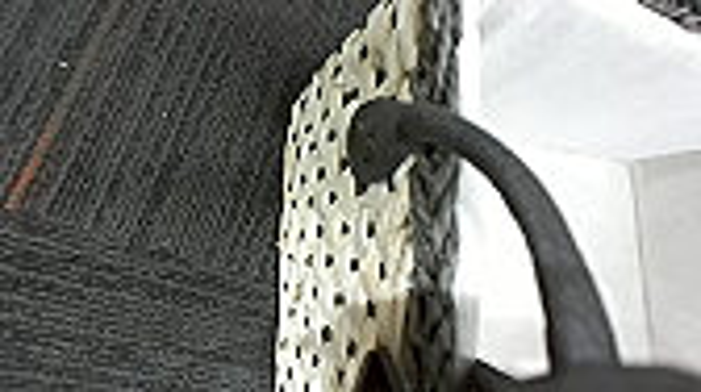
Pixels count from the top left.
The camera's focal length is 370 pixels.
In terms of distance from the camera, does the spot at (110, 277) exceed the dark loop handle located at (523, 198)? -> yes
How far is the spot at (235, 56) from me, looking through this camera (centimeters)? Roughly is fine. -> 26 centimeters
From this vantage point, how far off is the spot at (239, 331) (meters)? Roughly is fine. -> 0.24 meters
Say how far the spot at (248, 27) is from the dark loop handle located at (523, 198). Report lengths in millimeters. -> 245 millimeters
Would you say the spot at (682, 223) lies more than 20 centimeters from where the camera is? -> yes
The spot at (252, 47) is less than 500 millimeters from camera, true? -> yes
